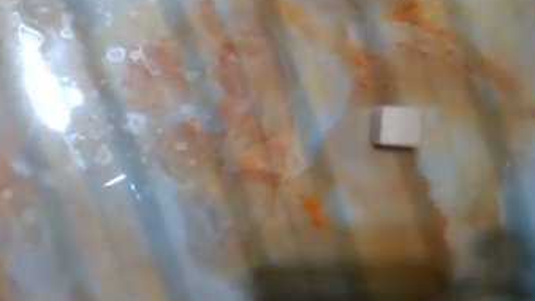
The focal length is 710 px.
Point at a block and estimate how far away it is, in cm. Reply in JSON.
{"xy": [393, 119], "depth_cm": 34.9}
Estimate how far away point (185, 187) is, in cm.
36.4
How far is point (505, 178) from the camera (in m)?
0.373
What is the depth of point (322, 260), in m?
0.370
